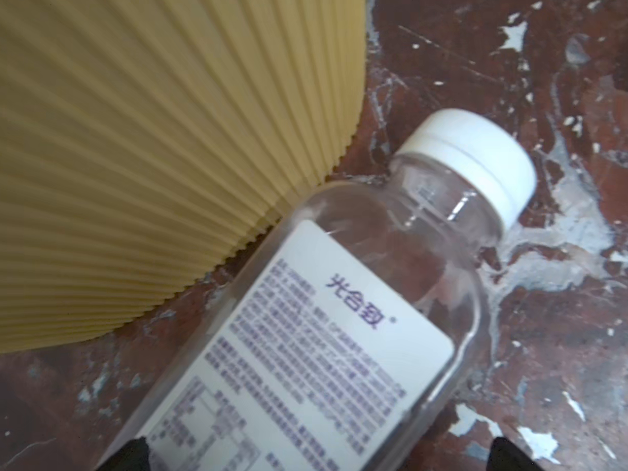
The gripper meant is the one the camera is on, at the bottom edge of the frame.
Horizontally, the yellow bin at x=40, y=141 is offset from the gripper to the left.
